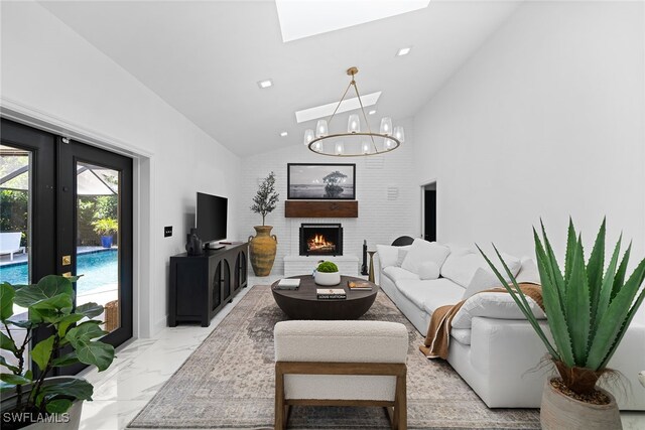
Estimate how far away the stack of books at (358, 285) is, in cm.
340.6
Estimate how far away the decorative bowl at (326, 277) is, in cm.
352.3
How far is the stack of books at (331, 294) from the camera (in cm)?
308.5
